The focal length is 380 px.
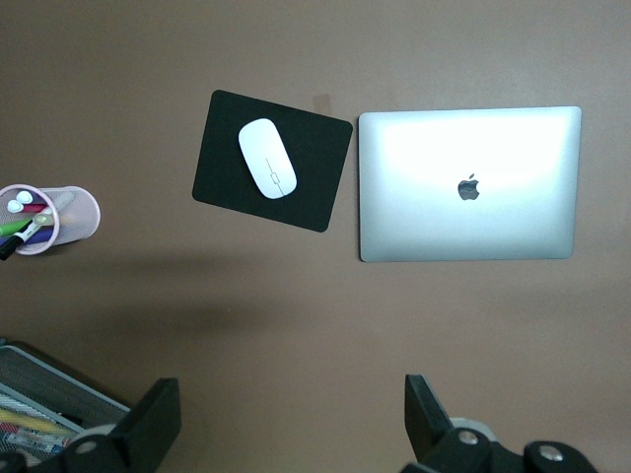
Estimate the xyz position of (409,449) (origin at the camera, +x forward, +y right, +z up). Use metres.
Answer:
(0.603, 0.145, -0.333)

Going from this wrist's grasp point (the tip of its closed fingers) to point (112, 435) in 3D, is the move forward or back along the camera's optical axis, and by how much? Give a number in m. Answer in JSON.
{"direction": "back", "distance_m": 0.051}

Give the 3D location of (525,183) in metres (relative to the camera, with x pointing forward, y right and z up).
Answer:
(0.531, 0.289, 0.080)

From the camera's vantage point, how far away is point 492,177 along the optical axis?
532 millimetres

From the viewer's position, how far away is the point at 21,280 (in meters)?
0.593

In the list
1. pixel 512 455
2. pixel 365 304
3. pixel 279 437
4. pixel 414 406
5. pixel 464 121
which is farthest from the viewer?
pixel 279 437

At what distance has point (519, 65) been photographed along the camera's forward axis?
1.687ft

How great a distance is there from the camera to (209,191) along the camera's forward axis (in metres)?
0.559

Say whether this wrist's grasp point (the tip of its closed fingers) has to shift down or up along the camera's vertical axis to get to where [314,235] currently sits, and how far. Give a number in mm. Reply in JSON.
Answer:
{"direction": "up", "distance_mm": 71}

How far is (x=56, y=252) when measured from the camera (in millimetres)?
584

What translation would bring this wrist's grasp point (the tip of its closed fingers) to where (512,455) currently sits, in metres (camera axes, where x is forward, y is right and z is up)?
(-0.060, 0.063, 0.003)

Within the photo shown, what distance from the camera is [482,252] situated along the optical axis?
0.548 meters

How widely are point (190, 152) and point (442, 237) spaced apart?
38.3cm

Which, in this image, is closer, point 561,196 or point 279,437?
point 561,196

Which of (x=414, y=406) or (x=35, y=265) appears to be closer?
(x=414, y=406)

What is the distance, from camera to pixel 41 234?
50.1 centimetres

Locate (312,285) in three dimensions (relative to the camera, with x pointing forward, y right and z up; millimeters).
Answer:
(573, -10, -67)

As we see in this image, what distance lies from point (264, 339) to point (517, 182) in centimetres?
43.4

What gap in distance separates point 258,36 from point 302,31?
61mm

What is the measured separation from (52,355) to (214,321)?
275 mm

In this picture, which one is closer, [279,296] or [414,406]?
[414,406]

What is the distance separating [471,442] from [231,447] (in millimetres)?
618

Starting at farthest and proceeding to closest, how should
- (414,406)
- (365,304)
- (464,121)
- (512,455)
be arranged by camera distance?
1. (365,304)
2. (464,121)
3. (414,406)
4. (512,455)

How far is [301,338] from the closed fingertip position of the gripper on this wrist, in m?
0.431

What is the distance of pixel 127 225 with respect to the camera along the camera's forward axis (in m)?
0.573

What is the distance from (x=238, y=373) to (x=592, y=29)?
699 millimetres

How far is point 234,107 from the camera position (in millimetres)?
540
